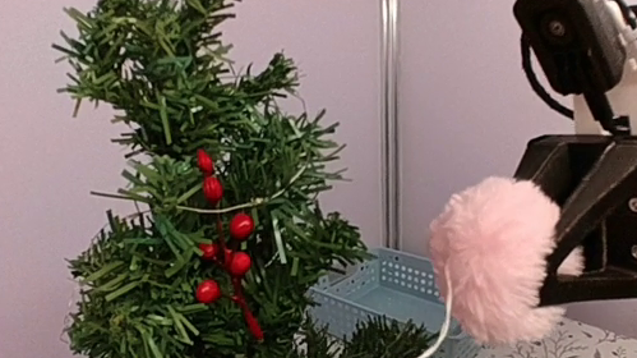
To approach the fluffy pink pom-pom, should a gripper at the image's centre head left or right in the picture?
right

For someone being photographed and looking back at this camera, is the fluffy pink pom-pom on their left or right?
left

